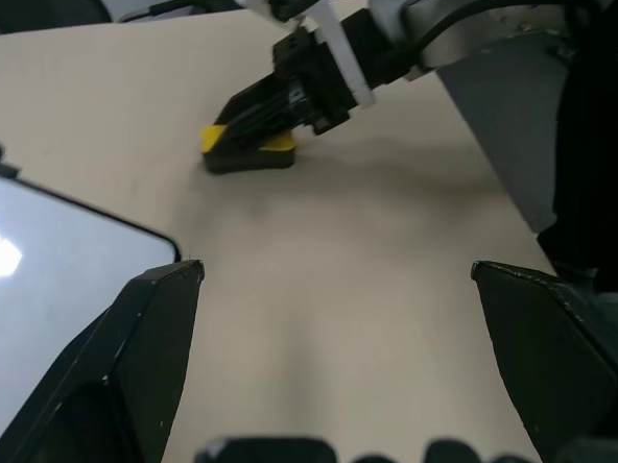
Input: Is it the case that the surface at (553, 359) lies farther from the camera than the surface at (228, 214)? Answer yes or no.
Output: No
Input: Of the surface at (303, 48) and the surface at (429, 430), which has the smaller depth?
Output: the surface at (429, 430)
Input: I'd like to know the distance between the surface at (343, 83) and the surface at (228, 214). In cm, please.
Output: Just about 11.5 cm.
